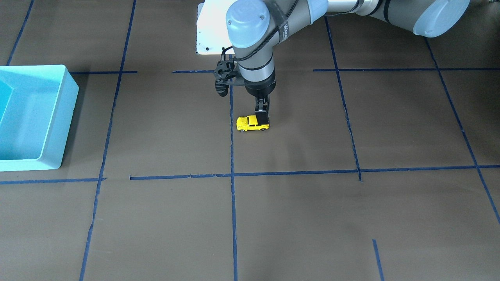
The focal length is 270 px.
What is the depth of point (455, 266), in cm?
75.3
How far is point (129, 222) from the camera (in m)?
0.764
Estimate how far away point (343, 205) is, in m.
0.809
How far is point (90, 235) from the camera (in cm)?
74.6
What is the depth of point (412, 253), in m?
0.761
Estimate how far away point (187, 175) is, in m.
0.827
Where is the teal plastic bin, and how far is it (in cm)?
(38, 103), 90.1 cm
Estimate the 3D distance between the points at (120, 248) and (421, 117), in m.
1.048
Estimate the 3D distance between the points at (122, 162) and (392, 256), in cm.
83.9
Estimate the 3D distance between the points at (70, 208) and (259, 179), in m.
0.556
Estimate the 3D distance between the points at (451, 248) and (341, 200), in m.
0.330
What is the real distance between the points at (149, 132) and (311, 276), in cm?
65.2
